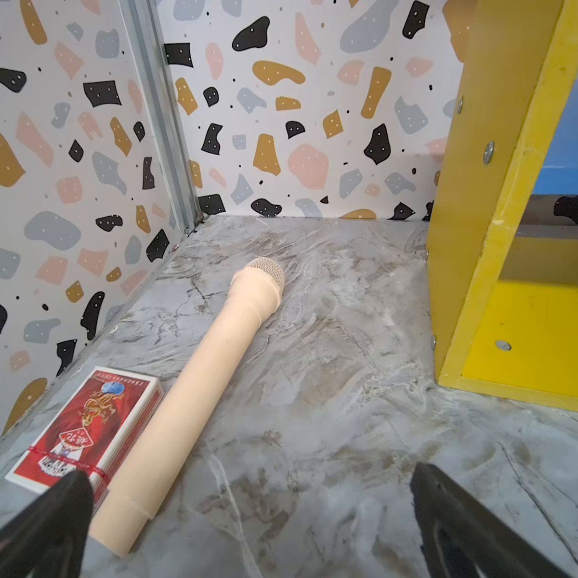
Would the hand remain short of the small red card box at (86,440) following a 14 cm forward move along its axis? No
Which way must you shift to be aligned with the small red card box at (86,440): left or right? left
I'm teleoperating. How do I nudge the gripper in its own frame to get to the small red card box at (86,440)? Left 10.6 cm, down 8.1 cm and forward 9.3 cm
